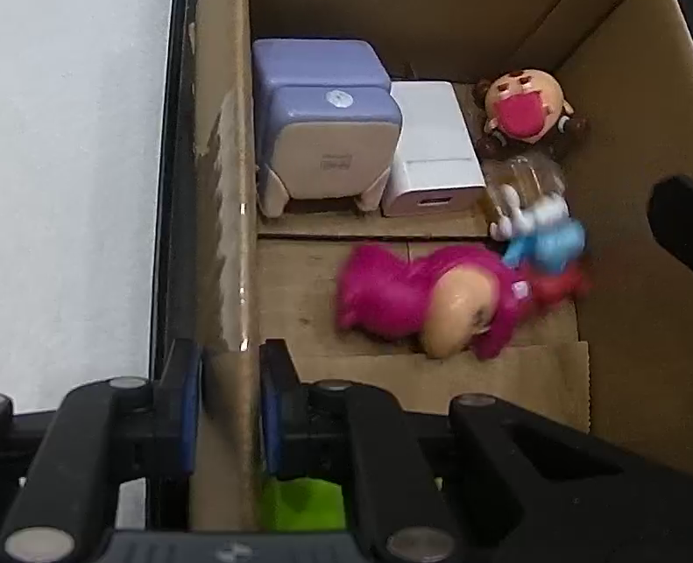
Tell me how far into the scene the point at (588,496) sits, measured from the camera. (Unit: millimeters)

Somewhere near 73mm.

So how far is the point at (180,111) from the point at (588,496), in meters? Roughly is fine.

Straight line: 0.20m.

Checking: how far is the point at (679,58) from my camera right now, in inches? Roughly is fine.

8in, roughly.

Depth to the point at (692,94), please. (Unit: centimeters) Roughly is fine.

I'd estimate 19cm.

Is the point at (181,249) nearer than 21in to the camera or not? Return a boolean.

True

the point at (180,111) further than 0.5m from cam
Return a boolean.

False

